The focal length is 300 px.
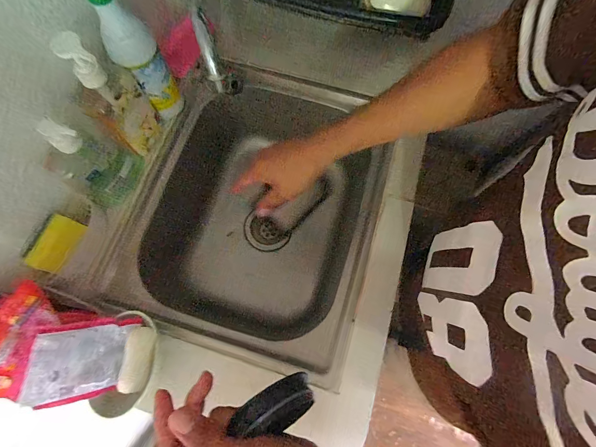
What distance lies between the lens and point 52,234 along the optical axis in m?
0.437

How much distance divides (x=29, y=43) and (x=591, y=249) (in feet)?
1.813

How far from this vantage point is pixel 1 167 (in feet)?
1.181

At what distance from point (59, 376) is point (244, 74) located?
0.544 m

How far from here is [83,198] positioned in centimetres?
45.9

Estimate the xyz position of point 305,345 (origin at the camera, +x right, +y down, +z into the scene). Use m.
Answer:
(0.012, 0.186, 0.463)

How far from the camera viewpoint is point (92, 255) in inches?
18.35

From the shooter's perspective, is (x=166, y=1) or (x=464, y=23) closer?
(x=464, y=23)

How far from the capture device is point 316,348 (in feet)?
1.514

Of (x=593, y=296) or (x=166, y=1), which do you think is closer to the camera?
(x=593, y=296)

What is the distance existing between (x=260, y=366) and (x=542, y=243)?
1.219ft

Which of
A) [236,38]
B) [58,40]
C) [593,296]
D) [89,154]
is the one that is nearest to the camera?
[593,296]

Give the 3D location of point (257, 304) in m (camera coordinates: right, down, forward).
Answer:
(-0.088, 0.175, 0.653)

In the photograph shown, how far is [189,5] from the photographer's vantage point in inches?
21.69

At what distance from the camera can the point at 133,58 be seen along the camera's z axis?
425 mm

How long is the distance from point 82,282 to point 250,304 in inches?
12.17

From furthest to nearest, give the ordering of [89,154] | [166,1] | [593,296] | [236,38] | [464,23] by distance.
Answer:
1. [236,38]
2. [166,1]
3. [464,23]
4. [89,154]
5. [593,296]

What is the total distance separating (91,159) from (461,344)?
1.613 ft

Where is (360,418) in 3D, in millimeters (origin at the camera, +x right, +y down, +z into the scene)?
(84, 260, 404)

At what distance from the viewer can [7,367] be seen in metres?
0.306

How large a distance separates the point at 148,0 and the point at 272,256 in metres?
0.517

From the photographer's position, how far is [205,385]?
0.278 meters
